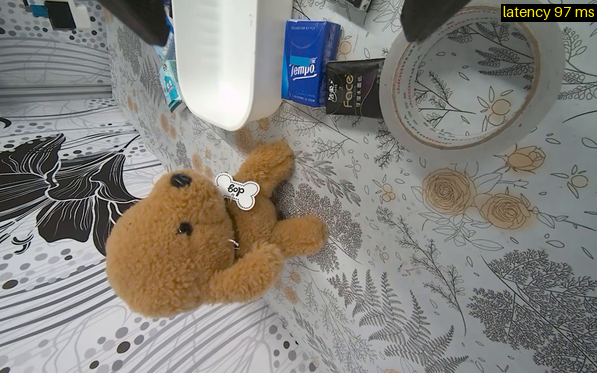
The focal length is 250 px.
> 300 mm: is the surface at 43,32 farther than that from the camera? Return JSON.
{"answer": true}
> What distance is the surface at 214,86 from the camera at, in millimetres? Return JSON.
{"answer_mm": 367}
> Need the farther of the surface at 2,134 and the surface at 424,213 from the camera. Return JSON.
{"answer": "surface at 2,134"}
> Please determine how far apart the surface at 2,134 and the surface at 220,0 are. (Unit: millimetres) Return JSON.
{"answer_mm": 670}
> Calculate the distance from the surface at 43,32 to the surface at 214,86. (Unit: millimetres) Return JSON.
{"answer_mm": 676}
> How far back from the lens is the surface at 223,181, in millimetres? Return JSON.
{"answer_mm": 294}
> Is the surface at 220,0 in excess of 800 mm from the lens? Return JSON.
{"answer": false}
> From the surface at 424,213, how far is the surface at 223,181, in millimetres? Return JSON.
{"answer_mm": 214}
